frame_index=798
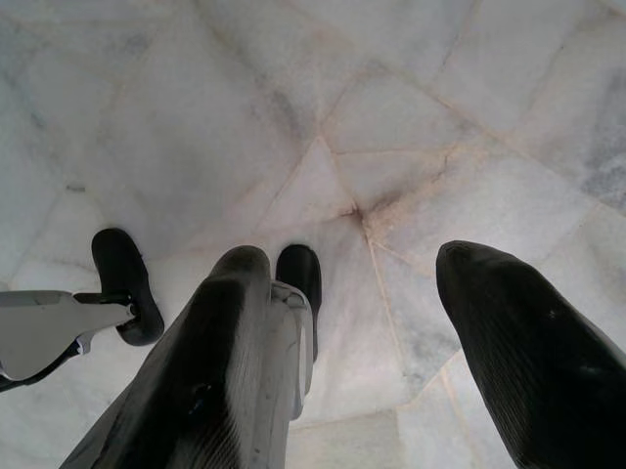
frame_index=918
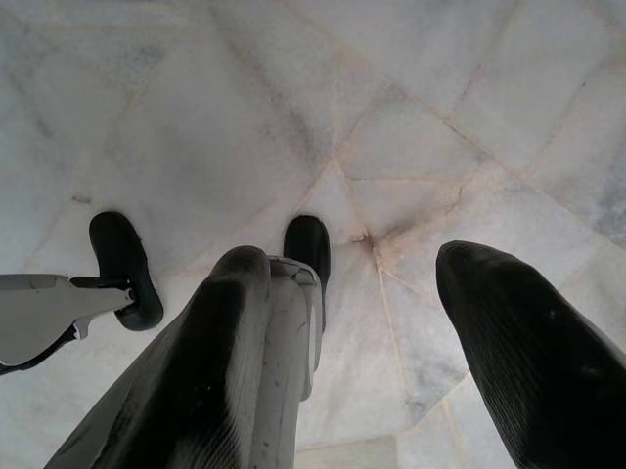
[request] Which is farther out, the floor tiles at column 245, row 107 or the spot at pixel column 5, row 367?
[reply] the floor tiles at column 245, row 107
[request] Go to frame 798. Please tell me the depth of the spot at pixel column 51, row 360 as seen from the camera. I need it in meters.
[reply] about 0.400 m
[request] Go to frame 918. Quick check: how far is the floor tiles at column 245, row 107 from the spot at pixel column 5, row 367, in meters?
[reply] about 0.444 m
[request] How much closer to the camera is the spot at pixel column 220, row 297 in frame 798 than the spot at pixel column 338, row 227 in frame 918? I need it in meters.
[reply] 0.550 m
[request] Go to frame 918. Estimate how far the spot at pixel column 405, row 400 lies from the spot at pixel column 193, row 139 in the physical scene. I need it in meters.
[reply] about 0.538 m
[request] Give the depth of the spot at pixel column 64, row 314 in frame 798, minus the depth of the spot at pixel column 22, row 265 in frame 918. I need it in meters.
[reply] -0.208 m
